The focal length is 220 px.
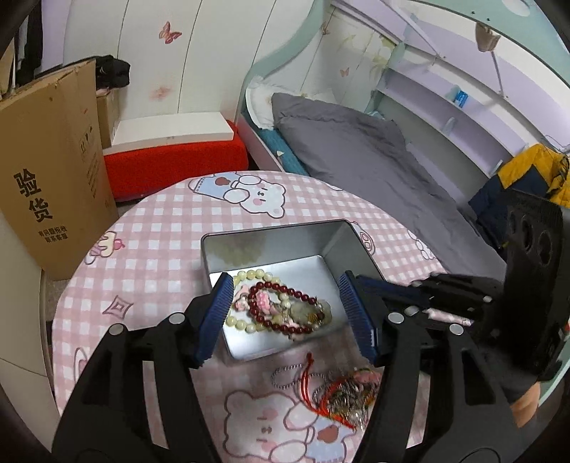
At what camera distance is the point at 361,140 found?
1.15 meters

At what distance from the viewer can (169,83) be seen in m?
0.91

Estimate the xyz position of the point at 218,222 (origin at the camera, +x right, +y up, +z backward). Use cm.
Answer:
(-7.9, -0.3, -24.8)

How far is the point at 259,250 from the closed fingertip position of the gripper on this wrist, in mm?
72

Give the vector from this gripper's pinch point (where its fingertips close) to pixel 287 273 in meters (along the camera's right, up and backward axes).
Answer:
(0.001, -0.023, -0.100)

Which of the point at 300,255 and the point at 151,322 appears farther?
the point at 300,255

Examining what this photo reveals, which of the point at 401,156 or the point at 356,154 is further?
the point at 401,156

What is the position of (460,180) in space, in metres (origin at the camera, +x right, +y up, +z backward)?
(1.200, 0.274, -1.159)

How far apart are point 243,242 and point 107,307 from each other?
0.15 m

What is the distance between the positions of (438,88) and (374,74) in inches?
21.58

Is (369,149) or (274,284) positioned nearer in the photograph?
(274,284)

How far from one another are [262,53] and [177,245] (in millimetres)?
1279

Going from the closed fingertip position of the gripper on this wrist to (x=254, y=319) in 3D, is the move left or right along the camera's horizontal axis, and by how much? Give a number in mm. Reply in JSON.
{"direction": "left", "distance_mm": 27}

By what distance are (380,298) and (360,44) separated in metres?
1.76

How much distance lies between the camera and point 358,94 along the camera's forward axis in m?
1.53

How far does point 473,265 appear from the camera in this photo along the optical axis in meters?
0.69

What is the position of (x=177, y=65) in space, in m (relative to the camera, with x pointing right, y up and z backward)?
(-0.579, 0.817, -0.852)

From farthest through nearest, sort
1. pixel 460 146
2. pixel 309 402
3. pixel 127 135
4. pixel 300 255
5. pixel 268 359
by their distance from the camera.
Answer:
pixel 460 146 > pixel 127 135 > pixel 300 255 > pixel 268 359 > pixel 309 402

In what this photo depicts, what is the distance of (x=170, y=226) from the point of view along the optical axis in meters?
0.22

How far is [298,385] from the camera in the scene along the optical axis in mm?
153

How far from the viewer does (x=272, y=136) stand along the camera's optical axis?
104.0 centimetres

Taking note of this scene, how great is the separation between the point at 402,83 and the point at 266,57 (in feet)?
3.68

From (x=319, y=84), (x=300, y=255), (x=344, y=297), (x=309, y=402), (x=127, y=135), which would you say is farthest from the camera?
(x=319, y=84)

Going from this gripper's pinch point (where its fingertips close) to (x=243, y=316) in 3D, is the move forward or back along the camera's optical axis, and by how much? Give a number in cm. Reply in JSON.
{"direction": "forward", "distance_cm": 4.8}

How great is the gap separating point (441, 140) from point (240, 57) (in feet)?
4.76

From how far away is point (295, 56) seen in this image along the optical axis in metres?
1.10
